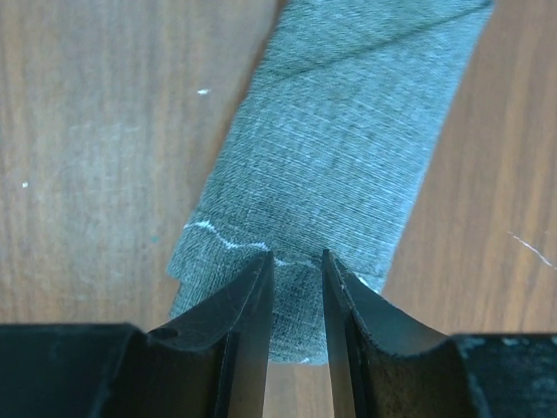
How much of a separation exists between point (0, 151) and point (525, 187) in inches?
9.49

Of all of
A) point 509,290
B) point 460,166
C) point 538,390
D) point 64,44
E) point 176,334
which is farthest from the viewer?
point 509,290

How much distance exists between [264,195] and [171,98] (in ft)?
0.179

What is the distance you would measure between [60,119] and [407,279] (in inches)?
6.77

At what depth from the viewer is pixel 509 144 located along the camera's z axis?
0.193m

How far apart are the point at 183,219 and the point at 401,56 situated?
0.117 m

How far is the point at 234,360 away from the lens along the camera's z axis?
69 mm

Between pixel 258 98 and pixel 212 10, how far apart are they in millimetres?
39

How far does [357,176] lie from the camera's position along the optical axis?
16.6cm

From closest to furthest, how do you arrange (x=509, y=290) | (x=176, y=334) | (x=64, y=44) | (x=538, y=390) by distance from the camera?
1. (x=538, y=390)
2. (x=176, y=334)
3. (x=64, y=44)
4. (x=509, y=290)

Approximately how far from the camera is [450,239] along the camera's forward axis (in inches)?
7.82

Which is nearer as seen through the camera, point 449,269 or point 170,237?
point 170,237

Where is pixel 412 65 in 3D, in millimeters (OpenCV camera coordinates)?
(58, -61, 166)

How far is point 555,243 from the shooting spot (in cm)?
21.1

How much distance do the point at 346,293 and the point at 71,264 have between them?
12.5cm

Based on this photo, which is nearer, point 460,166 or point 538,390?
point 538,390

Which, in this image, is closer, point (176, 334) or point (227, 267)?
point (176, 334)

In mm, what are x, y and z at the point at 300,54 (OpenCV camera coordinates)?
(9, -63, 161)

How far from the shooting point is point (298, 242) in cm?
16.3

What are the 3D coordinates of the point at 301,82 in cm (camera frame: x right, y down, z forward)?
(0.9, -5.1, 16.0)

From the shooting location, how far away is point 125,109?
0.160 m

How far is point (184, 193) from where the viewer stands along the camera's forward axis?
0.561ft

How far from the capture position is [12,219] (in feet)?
0.529
